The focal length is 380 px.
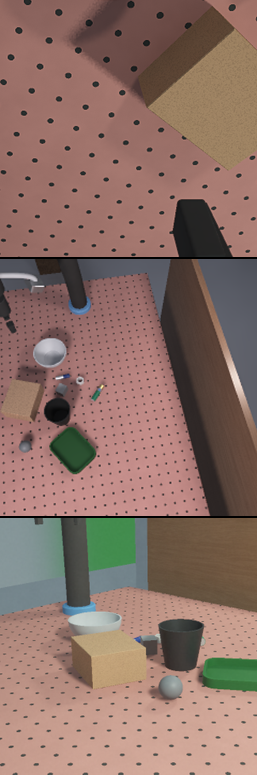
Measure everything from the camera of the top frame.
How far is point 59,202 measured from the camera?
495mm

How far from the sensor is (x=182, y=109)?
0.353m

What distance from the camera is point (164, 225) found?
54.1cm

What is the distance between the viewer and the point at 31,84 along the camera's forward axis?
38.8 cm

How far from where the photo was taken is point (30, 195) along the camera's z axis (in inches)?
18.99

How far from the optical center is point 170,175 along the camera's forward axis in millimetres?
486
